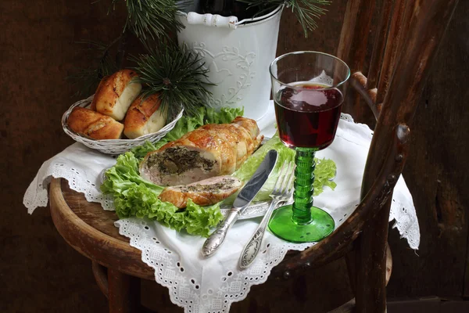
the wicker basket at (112, 142) to point (402, 131) straight line (millimetres) = 363
the sliced meat roll at (202, 152) to point (302, 0) straight line (millimetres) = 250
the sliced meat roll at (202, 152) camera distance (millimetres) = 1112
deeper of the white metal bucket and the wine glass = white metal bucket
dist the wine glass at (306, 134) to point (58, 135) (millimetres) = 573
range to the wicker basket at (112, 142) (millimetres) = 1128
sensor-to-point (58, 135) distance (millimetres) = 1452
distance camera to point (302, 0) (millimetres) = 1206
